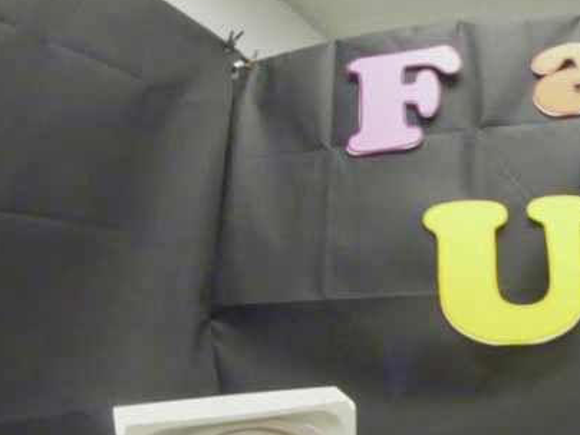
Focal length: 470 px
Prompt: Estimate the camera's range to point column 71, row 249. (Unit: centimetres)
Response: Approximately 87.7 centimetres.

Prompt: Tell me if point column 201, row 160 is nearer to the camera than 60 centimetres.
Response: Nope.

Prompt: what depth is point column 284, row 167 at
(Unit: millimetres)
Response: Approximately 1215 millimetres.

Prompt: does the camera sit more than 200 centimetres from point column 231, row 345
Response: Nope.

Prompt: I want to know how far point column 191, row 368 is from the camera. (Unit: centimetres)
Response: Approximately 102.7 centimetres.

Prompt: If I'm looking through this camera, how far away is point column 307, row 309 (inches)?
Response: Approximately 39.5 inches.

